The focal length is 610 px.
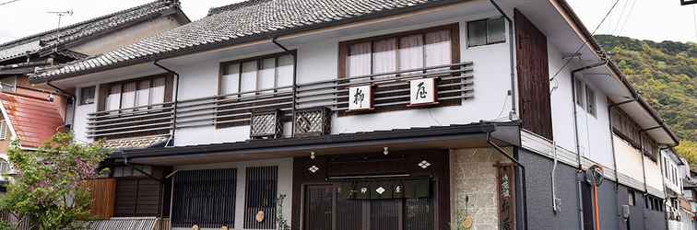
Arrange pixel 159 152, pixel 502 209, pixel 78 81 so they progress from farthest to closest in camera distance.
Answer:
pixel 78 81, pixel 159 152, pixel 502 209

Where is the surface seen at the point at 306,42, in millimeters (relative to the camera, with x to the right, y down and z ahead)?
(-904, -1560, 13180)

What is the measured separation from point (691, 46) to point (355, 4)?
54067mm

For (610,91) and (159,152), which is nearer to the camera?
(159,152)

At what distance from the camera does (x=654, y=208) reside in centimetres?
2184

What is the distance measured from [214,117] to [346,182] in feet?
12.6

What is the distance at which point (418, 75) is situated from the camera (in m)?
11.4

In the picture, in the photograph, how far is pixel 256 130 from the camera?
1282cm

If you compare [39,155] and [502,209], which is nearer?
[502,209]

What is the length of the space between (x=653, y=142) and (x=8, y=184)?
2323cm

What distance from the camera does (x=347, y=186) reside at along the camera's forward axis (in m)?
12.1

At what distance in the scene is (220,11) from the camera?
867 inches

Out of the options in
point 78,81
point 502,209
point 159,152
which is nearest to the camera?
point 502,209

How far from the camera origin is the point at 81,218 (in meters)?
14.6

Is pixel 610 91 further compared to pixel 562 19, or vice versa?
pixel 610 91

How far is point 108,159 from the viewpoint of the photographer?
14.7 m

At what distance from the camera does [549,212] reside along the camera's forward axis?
1139 cm

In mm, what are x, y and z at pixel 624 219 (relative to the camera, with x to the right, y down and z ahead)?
(7559, 2865, 16734)

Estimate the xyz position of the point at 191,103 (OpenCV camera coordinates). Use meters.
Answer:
(-3.80, -0.28, 14.77)

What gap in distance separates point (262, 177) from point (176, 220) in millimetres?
2809

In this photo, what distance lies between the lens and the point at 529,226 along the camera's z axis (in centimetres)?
1031

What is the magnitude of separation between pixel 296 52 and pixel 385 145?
3607 mm

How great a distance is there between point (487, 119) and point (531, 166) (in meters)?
1.26
